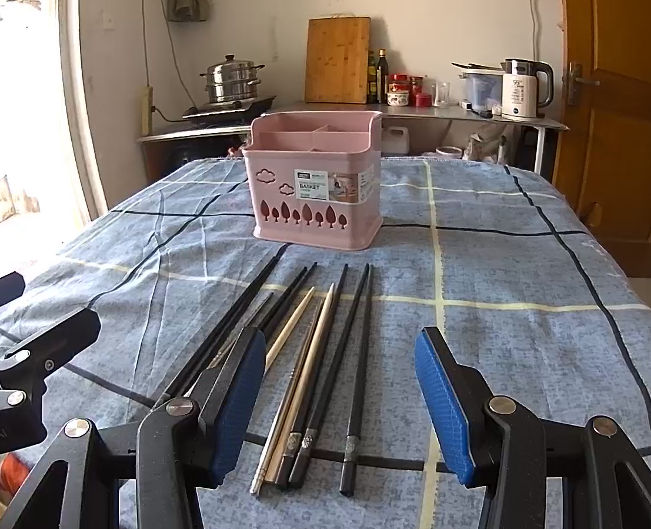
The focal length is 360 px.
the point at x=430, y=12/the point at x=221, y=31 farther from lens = the point at x=221, y=31
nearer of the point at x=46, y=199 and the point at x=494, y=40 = the point at x=494, y=40
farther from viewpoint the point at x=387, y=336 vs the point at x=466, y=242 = the point at x=466, y=242
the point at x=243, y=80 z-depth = 1.43 metres
